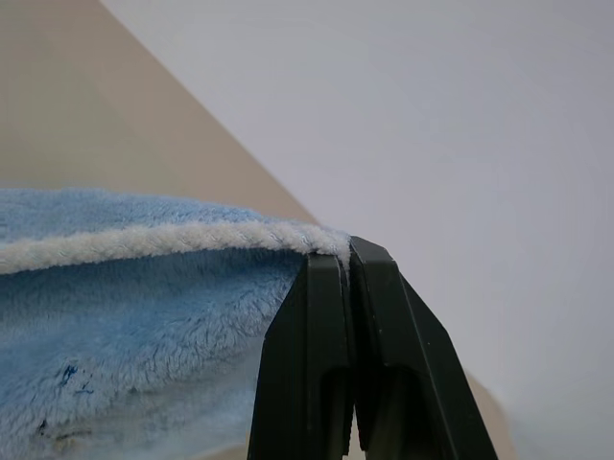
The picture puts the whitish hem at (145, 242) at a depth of 0.076 meters.
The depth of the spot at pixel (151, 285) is 0.095 meters.
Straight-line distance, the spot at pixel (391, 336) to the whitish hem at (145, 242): 0.051 meters.
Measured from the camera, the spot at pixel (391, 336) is 0.064 meters away.
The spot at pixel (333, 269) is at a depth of 0.078 meters.
